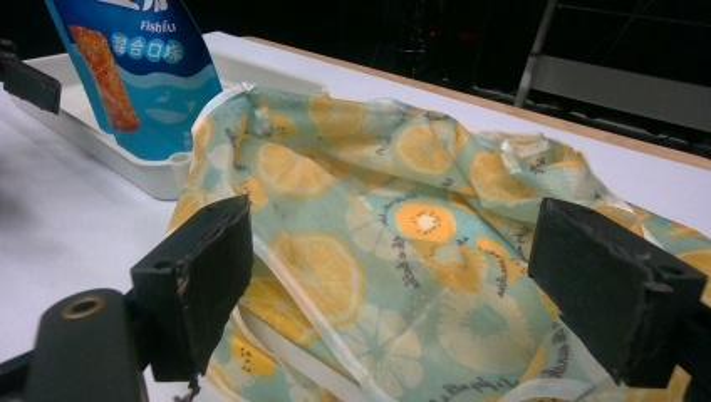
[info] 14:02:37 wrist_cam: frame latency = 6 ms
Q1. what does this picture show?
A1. it shows a black gripper over a crumpled piece of citrus and kiwi print material on a white table, with a blue packet in a white tray behind it.

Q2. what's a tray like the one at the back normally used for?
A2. it's normally used for holding or carrying small items together.

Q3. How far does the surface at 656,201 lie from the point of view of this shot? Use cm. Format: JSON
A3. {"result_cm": 30.6}

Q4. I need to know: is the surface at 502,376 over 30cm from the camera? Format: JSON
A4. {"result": false}

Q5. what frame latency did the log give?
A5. the log gives a frame latency of 6 ms.

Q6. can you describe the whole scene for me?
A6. a crumpled, fruit-patterned sheet or bag in pale green and yellow lies on a white table, between two black gripper fingers. behind it on the left, a blue snack packet sits in a white tray. the background past the table edge is dark, with a few metal bars visible.

